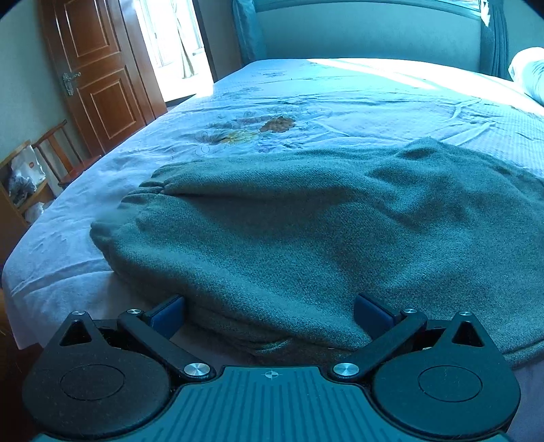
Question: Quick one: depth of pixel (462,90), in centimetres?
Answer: Pixel (462,90) sits about 45.5 centimetres away.

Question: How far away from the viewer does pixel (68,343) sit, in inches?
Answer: Roughly 2.5 inches.

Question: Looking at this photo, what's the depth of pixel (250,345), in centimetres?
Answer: Roughly 12.9 centimetres from the viewpoint.

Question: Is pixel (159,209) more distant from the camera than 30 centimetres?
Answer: Nope

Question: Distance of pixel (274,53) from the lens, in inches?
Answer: Roughly 54.1 inches from the viewpoint.

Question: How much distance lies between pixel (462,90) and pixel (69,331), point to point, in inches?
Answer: Best guess: 32.5 inches.

